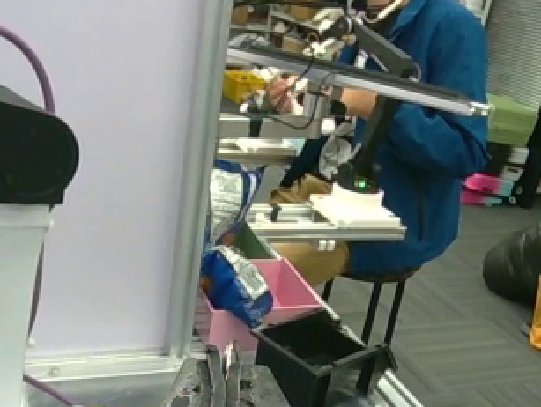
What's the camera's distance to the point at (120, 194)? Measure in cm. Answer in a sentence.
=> The range from the camera to the point at (120, 194) is 83.9cm.
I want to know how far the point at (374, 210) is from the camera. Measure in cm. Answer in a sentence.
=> From the lens, the point at (374, 210) is about 153.1cm away.
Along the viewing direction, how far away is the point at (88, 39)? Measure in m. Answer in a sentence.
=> In this image, the depth of the point at (88, 39) is roughly 0.767m.
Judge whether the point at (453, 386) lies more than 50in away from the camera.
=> yes
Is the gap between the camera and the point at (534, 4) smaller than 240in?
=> yes
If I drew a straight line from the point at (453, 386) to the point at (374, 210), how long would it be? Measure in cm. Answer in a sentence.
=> The actual distance between the point at (453, 386) and the point at (374, 210) is close to 131.8cm.
